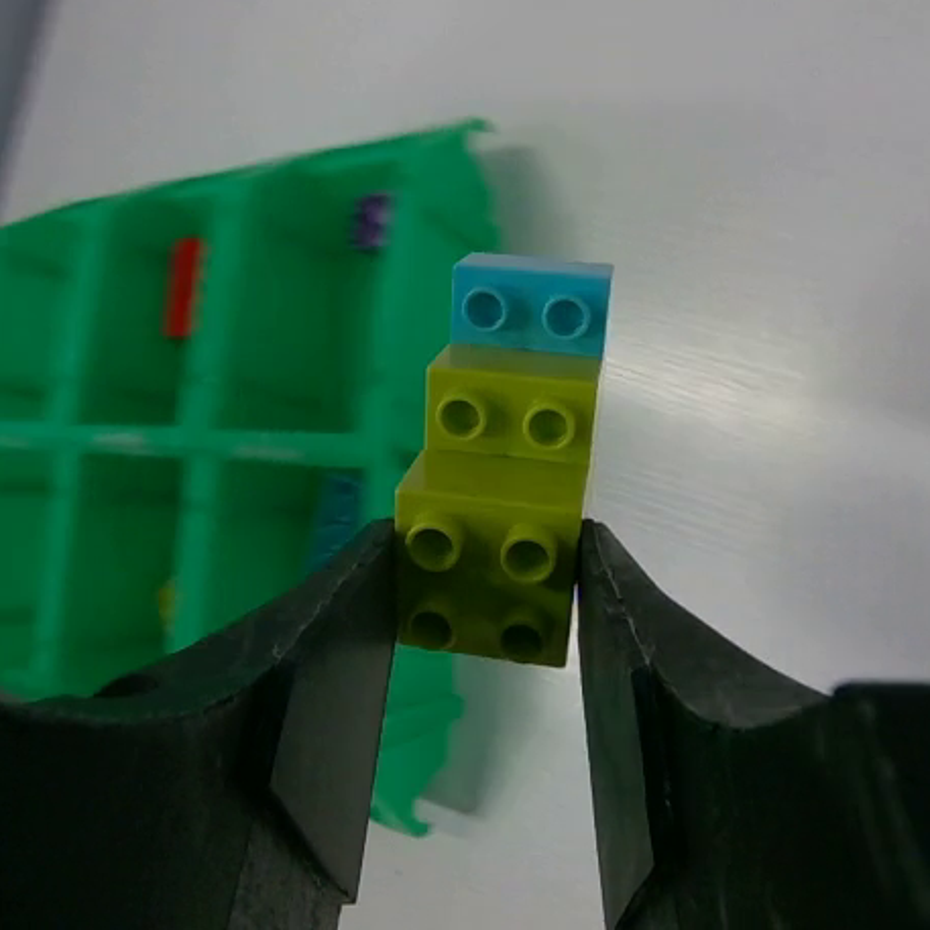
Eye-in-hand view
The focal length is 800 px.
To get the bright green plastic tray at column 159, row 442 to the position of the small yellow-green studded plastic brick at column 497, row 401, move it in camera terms 18.0 centimeters to the right, 0.9 centimeters up and 26.4 centimeters back.
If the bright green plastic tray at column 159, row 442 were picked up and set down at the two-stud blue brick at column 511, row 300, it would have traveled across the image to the right.
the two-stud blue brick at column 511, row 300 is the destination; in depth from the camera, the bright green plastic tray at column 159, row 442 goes closer
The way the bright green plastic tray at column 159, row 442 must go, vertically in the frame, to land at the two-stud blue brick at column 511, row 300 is up.
